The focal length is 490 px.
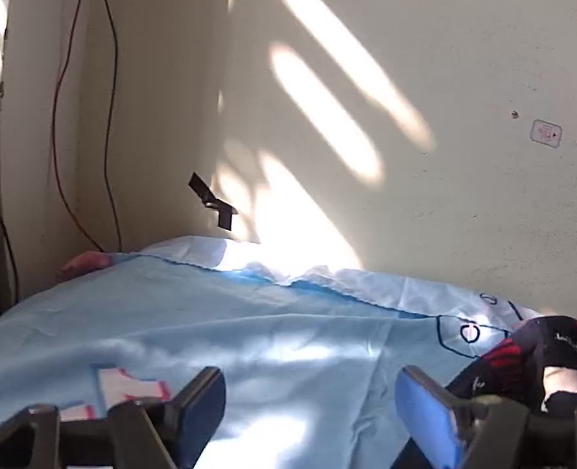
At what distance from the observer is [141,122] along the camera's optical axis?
0.577 m

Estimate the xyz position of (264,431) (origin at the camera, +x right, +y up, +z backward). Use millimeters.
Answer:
(-16, -122, -283)

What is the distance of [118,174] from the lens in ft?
1.990

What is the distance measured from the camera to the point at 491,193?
19.14 inches

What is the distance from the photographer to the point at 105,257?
1.666ft

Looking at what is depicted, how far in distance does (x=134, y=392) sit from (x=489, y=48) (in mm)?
454

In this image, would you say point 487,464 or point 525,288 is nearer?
point 487,464

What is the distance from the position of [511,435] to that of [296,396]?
10.13 inches

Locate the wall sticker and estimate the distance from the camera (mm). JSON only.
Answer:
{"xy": [546, 134], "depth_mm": 450}

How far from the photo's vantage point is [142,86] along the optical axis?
563 millimetres

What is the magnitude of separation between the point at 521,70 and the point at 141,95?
44.2 centimetres

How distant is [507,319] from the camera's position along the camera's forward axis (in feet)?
1.493

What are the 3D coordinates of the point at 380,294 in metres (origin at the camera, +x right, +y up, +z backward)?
(0.097, -0.063, -0.501)

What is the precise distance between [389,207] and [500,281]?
0.153m

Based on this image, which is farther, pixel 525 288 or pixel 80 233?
pixel 80 233

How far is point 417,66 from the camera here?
0.472 meters

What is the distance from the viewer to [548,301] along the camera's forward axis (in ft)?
1.631

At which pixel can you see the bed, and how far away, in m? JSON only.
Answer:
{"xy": [239, 325], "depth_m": 0.382}

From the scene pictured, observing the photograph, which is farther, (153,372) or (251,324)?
(251,324)
